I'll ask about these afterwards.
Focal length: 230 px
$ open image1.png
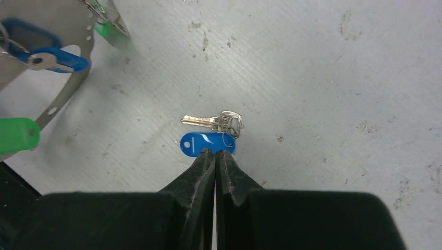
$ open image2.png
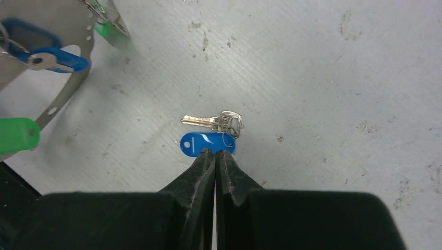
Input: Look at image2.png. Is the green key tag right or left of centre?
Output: Left
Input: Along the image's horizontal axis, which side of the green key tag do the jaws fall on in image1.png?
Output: Right
